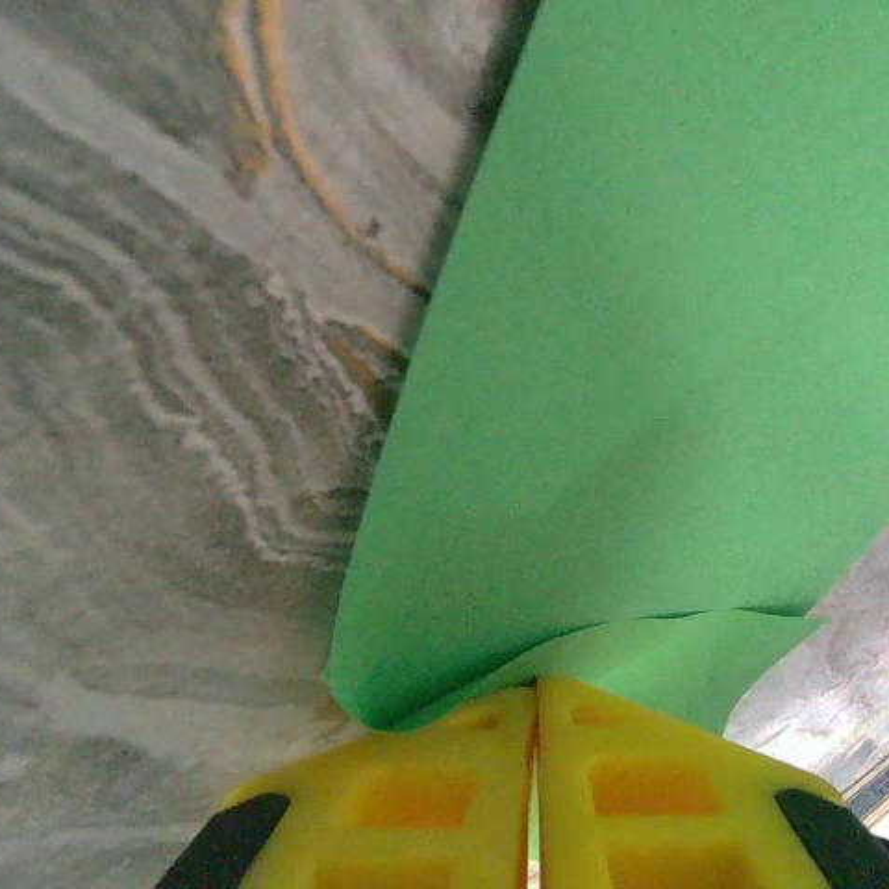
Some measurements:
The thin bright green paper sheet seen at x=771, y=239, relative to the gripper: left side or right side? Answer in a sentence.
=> That's right.
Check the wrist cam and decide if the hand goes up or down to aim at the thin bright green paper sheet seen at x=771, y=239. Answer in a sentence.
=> Shift up, then it points at the thin bright green paper sheet seen at x=771, y=239.
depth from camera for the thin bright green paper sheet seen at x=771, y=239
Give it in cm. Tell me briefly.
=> 6.5cm, roughly.
